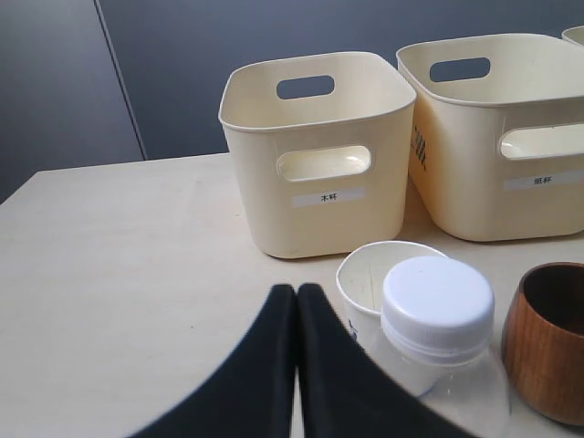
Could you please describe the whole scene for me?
Cream-coloured bins with cut-out handles and small labels stand along the back of a pale tabletop. In front of them on the right are a white cup, a clear container with a white top and a brown cup. The dark tips of a gripper reach in from the bottom edge.
Which has the larger distance to the camera, the surface at (53, 109) or the surface at (276, 245)?
the surface at (53, 109)
the wooden cup @ (548, 337) or the white cap @ (438, 306) nearer to camera
the white cap
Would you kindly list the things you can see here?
There are cream bins with labels, a white cup, a clear container with a white top, a brown cup and a dark gripper on a pale table.
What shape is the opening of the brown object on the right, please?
Round
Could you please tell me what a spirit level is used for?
A spirit level is used to check whether a surface is perfectly horizontal or vertical.
camera to the surface at (553, 399) distance pls
Report lengths in mm.
approx. 275 millimeters
Tell me the distance between the camera and the surface at (464, 359). Report lengths in mm.
approx. 218 millimeters
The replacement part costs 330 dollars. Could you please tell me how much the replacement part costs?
330 dollars
